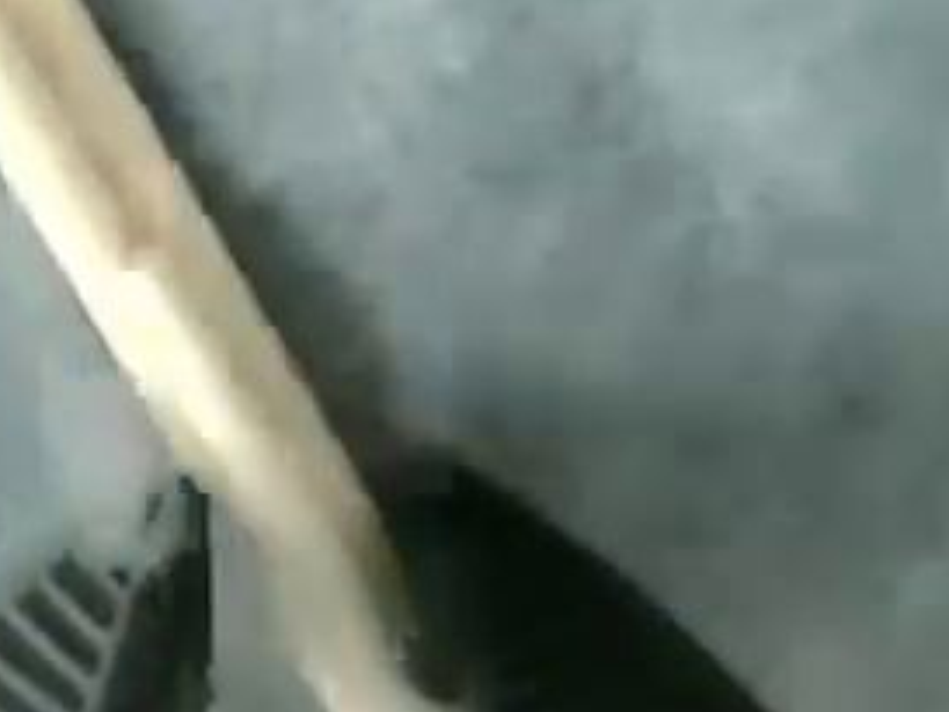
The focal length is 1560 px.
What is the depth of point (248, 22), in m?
0.105
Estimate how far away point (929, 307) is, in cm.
10.5
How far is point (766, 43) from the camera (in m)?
0.098
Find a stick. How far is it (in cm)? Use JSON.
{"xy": [12, 43], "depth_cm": 10.5}
